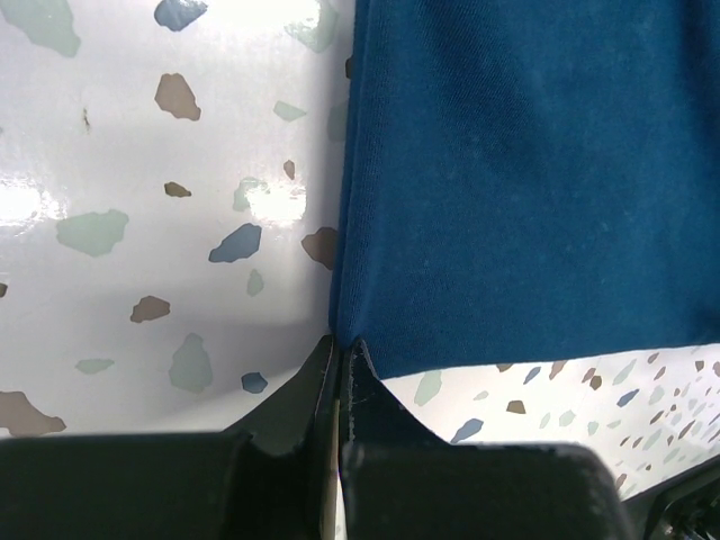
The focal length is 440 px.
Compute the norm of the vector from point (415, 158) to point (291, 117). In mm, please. ~42 mm
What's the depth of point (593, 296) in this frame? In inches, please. ~8.1 in
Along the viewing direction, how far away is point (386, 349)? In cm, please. ~15.7 cm
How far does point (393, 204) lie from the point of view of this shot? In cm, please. ~13.8 cm
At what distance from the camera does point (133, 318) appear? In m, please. ~0.117 m
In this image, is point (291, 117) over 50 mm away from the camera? Yes
